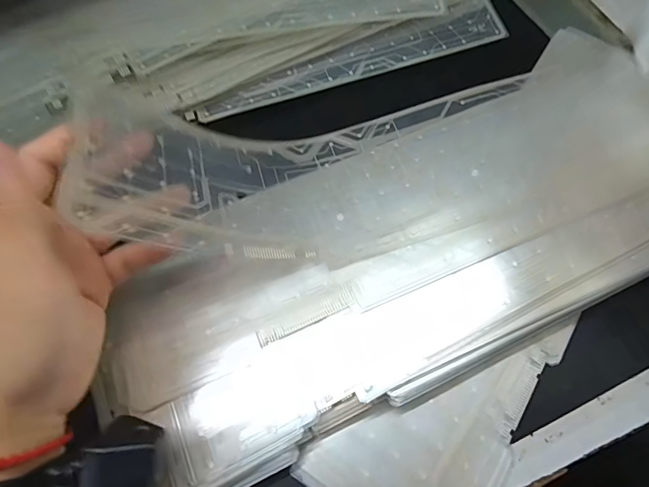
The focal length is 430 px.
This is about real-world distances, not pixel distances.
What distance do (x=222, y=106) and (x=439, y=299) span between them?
0.772ft

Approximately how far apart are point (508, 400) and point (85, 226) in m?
0.25

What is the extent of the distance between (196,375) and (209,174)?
12.2cm

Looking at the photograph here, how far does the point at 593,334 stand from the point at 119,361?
303mm

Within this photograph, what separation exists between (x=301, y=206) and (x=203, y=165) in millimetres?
66

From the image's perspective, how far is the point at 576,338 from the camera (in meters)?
0.27

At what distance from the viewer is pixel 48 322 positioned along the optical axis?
0.19 m

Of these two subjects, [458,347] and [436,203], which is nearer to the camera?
[458,347]

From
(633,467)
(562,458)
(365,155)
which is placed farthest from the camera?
(633,467)

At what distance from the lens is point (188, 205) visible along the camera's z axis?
24.6cm

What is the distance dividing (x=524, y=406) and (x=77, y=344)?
0.817ft

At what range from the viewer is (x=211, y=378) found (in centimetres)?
26.1

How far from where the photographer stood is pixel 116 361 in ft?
0.90

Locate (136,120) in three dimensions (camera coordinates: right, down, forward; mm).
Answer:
(-110, -72, 263)

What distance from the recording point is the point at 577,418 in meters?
0.25

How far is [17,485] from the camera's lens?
0.19 meters

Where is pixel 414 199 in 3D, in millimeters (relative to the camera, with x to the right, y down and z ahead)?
(62, -30, 287)

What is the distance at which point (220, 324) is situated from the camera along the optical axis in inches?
10.81

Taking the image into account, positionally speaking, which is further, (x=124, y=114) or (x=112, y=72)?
(x=112, y=72)

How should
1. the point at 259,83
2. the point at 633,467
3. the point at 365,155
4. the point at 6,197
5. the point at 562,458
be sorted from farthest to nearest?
the point at 633,467, the point at 259,83, the point at 365,155, the point at 562,458, the point at 6,197

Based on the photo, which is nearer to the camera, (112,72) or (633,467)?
(112,72)

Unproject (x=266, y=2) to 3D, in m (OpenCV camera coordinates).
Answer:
(-0.045, -0.191, 0.343)

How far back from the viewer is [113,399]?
0.26 meters
